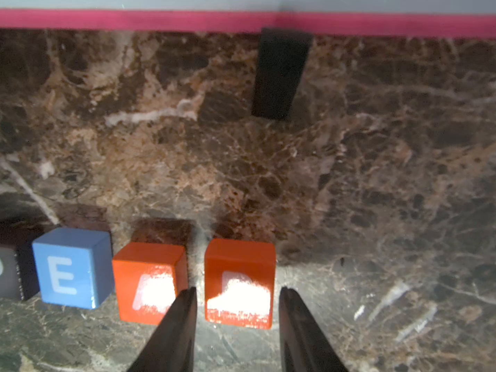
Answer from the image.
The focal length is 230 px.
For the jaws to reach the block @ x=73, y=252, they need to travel seventy-five millimetres left, eight millimetres up and sixteen millimetres forward.
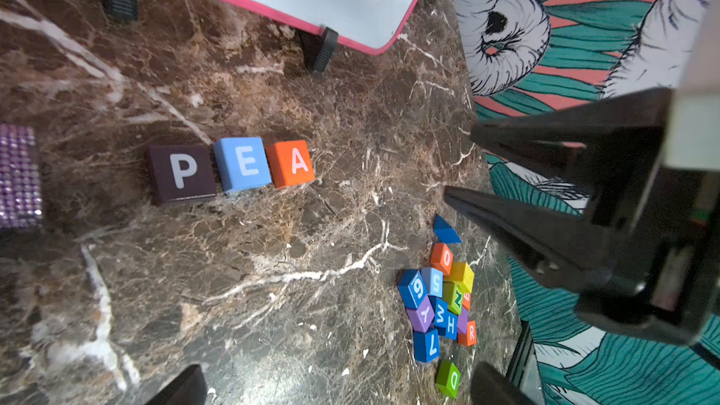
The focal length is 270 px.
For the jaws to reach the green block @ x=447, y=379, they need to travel one hundred thirty-three millimetres right, two hundred sixteen millimetres down and one hundred fifty millimetres forward.
